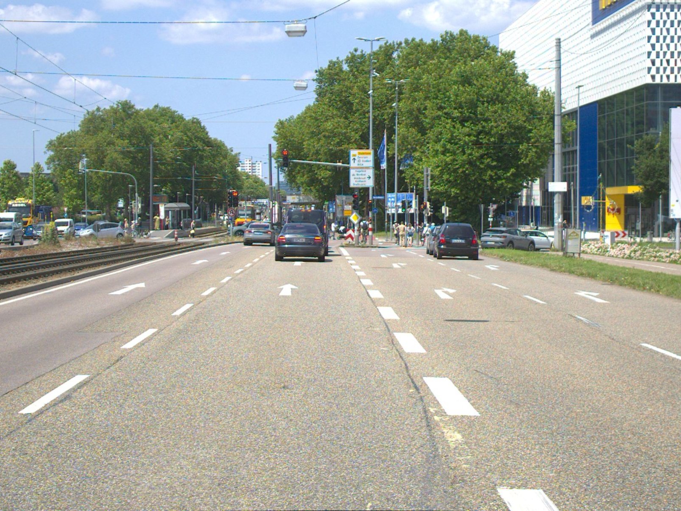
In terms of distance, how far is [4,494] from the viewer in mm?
8027

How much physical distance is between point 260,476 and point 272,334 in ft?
34.2

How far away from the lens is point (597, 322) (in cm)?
2313

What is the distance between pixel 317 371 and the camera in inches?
579

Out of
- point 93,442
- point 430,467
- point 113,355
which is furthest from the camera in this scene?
point 113,355

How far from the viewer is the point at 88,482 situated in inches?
335

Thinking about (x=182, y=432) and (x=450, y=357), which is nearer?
(x=182, y=432)

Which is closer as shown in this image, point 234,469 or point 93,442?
point 234,469

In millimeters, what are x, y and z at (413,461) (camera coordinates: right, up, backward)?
(465, -1303, -9291)

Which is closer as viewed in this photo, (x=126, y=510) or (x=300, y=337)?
(x=126, y=510)

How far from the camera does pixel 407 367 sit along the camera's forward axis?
1533 centimetres

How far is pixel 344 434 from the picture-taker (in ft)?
34.2

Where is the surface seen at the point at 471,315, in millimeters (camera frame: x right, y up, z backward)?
(2152, -986, -24012)

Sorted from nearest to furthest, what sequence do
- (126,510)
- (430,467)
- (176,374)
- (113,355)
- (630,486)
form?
(126,510) → (630,486) → (430,467) → (176,374) → (113,355)

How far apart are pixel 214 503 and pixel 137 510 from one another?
433mm

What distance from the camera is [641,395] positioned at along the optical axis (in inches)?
521

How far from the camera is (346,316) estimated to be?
2304cm

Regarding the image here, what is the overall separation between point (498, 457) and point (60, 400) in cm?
425

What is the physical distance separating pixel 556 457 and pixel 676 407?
10.7 ft

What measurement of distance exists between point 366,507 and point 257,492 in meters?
0.73

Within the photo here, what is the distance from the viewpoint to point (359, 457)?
30.8 ft

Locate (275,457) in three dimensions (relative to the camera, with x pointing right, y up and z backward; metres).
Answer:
(-0.42, -1.29, -9.34)

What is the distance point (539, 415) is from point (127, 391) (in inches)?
142
